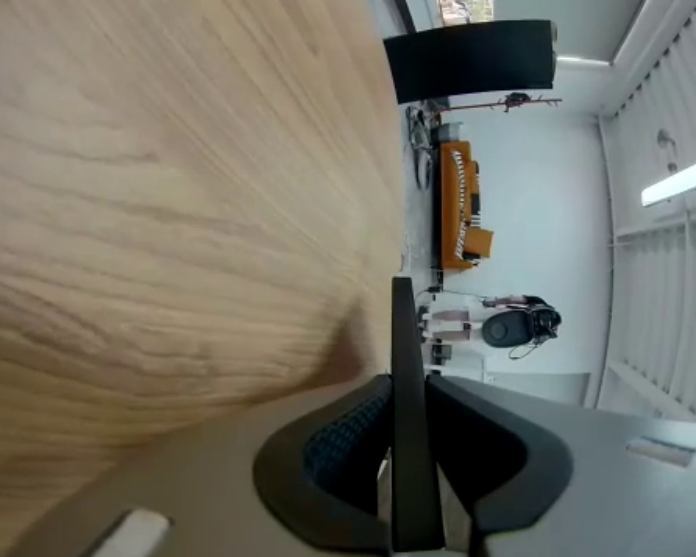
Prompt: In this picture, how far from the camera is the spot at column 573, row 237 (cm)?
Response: 222.5 cm

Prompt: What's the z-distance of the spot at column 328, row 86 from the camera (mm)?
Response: 135 mm

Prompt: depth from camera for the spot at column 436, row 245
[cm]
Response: 284.6 cm

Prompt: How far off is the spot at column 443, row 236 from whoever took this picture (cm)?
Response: 263.0 cm

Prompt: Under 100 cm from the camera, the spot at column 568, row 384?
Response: no

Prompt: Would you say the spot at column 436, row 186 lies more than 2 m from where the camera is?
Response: yes

